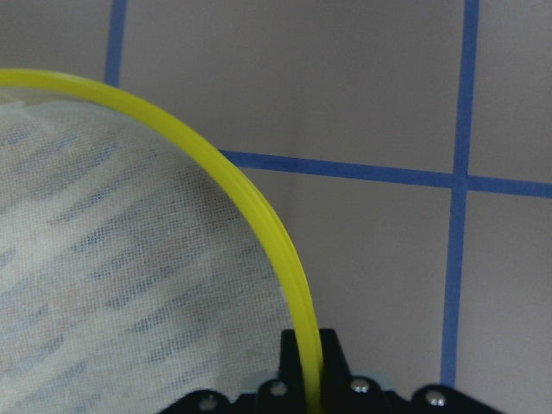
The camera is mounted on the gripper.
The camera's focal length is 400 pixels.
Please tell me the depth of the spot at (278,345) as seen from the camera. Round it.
6 inches.
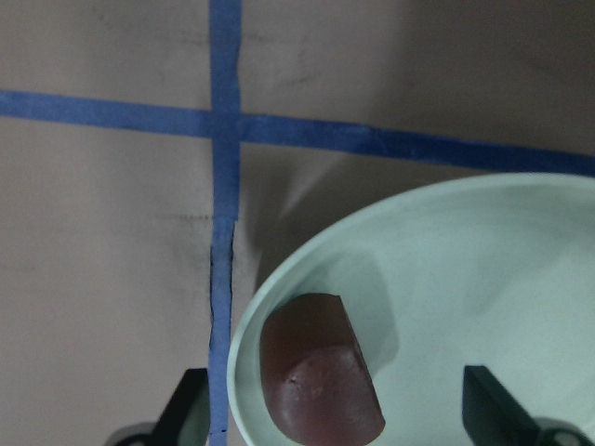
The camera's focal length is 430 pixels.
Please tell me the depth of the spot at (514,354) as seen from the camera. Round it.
7 inches.
